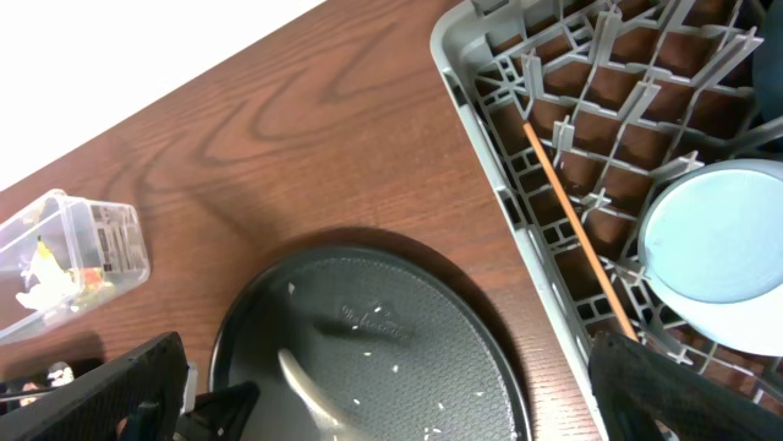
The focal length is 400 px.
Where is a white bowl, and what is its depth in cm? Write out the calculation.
Position in the image: (711, 233)
Endpoints: (710, 165), (710, 337)
Apparent span = 337 - 165 = 172 px
Real span: about 10.2 cm
Depth = focal length * real span / apparent span = 400 * 10.2 / 172 = 23.7 cm
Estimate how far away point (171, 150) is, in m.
0.53
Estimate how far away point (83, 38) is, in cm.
40.9
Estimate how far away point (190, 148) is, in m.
0.52
